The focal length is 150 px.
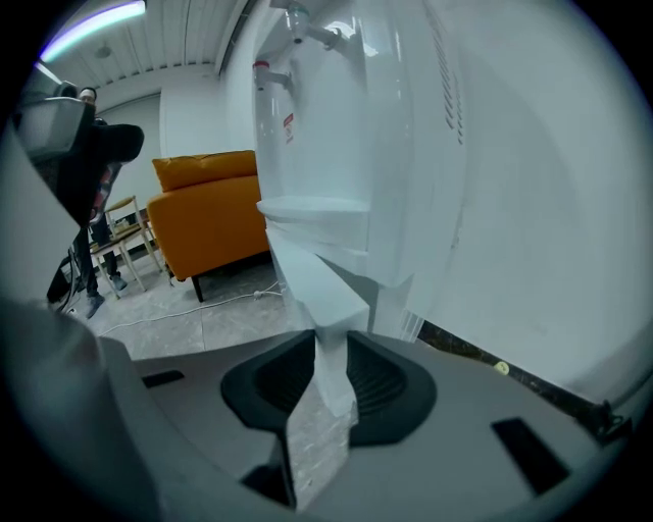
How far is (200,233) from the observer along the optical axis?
55.3 cm

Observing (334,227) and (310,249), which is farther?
(310,249)

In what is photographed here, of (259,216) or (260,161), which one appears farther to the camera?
(259,216)

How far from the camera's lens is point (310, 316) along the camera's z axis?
4.25 inches

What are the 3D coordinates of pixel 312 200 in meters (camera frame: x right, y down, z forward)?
(-0.022, -0.066, 0.170)

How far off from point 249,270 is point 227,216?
1.290ft

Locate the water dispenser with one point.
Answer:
(347,122)

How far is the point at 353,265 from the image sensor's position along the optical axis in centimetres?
13.3

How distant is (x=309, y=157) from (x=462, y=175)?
10.48 inches

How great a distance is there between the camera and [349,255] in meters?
0.132

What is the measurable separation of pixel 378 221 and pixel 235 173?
2.577ft

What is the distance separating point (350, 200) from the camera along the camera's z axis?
147 millimetres

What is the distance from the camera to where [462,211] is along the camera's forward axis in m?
0.257

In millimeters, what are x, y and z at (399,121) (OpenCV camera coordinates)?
(40, -80, 69)

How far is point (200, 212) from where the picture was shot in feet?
1.730

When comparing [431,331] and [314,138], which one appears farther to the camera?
[431,331]

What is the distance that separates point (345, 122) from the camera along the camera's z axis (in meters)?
0.118

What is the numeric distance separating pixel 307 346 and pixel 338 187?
15.2 cm
